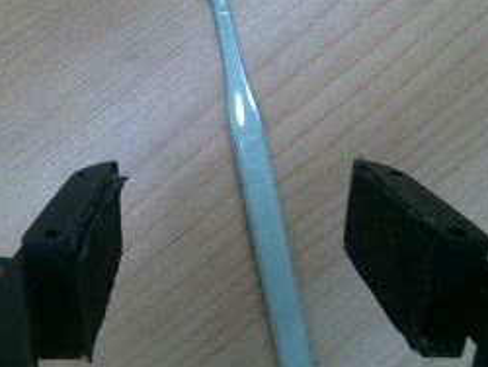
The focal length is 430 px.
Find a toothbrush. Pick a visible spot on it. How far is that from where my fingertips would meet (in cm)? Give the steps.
Where the fingertips would meet: at (227, 196), depth ≈ 11.4 cm
Toothbrush: at (256, 170), depth ≈ 15.8 cm
Forward = object depth − fingertip depth = 15.8 − 11.4 = 4.4 cm
Right of the fingertips ≈ 1.5 cm
Down from the fingertips ≈ -0.6 cm
Straight-line distance = √(forward² + right² + down²) = √(4.4² + 1.5² + (-0.6)²) = 4.7 cm
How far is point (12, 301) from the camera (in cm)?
6.2
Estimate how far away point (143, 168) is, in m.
0.165
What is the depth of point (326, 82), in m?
0.161
